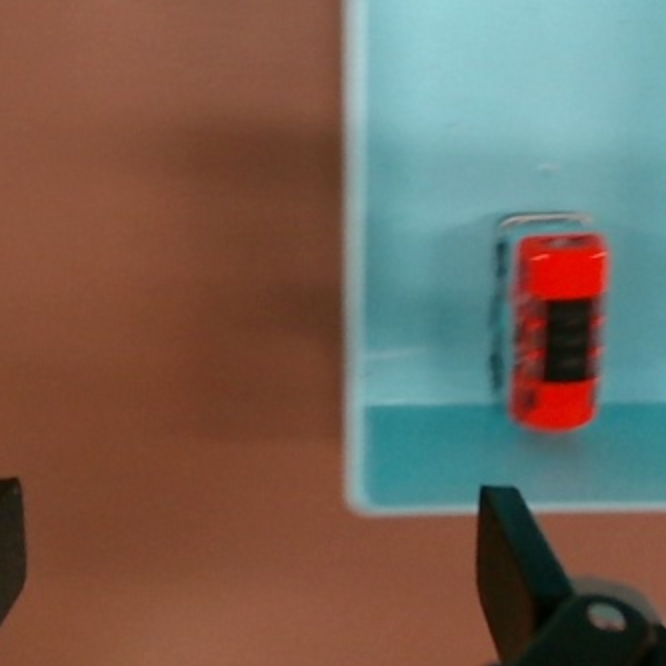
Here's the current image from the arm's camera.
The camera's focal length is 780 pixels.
Q: How far away from the viewer does the blue box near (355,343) sit? (Unit: millimeters) Roughly is fine.
A: 385 mm.
Q: How far away from the viewer does the bus sit? (Unit: millimeters) Roughly is fine.
A: 423 mm.
Q: Gripper needs to go left or right to reach the blue box?
A: Right.
Q: Tell me if the bus is further right than the fingers. Answer yes or no.
A: Yes.
